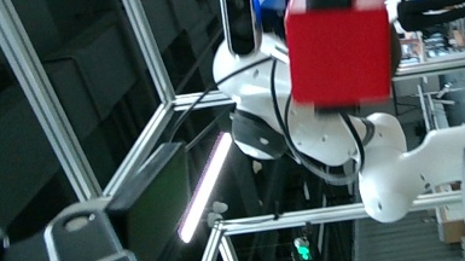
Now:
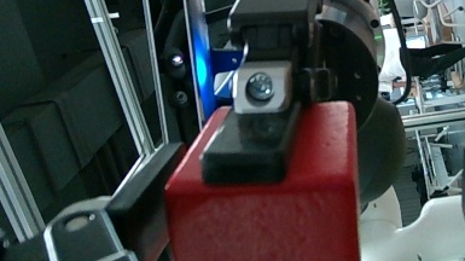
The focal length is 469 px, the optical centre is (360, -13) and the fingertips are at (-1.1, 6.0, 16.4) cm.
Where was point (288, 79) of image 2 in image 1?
out of view
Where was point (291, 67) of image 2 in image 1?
out of view
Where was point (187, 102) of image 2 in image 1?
[244, 7]
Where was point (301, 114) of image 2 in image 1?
out of view
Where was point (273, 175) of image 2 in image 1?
[346, 3]
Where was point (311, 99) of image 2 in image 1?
out of view
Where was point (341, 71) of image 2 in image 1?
out of view
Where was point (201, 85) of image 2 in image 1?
out of view
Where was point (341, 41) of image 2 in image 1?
out of view
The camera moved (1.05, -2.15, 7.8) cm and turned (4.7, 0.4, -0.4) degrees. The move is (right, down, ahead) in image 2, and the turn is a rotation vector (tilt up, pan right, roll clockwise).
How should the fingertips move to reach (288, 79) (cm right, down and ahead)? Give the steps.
Same point in image 1: out of view, so can't triangulate
Depth ≈ 14.8 cm
Right of the camera = (x - centre x) * depth / focal length = (288 - 360) * 14.8 / 469 = -2.3 cm
Down from the camera = (y - centre y) * depth / focal length = (79 - (-13)) * 14.8 / 469 = 2.9 cm
From the fingertips = (right, down, depth) - fingertips = (-2.3, 2.9, 14.8) - (-1.1, 6.0, 16.4) = (-1.2, -3.1, -1.6) cm
Would the fingertips close on that exact spot? no
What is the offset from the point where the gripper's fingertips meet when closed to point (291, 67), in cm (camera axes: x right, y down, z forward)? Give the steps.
Same point in image 1: out of view, so can't triangulate
Depth ≈ 15.3 cm
Right of the camera = (x - centre x) * depth / focal length = (291 - 360) * 15.3 / 469 = -2.3 cm
Down from the camera = (y - centre y) * depth / focal length = (67 - (-13)) * 15.3 / 469 = 2.6 cm
From the fingertips = (right, down, depth) - fingertips = (-2.3, 2.6, 15.3) - (-1.1, 6.0, 16.4) = (-1.2, -3.4, -1.1) cm
Would the fingertips close on that exact spot? no
